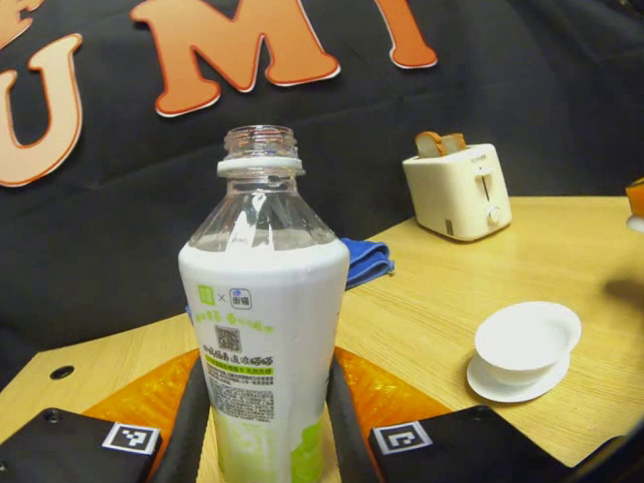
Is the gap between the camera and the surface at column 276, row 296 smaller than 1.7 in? No
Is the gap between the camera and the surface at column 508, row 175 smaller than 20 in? No
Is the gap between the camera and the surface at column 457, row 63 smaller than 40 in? Yes
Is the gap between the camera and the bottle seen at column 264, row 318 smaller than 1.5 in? No
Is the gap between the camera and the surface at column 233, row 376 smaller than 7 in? Yes
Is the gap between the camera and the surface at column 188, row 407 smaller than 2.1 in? No
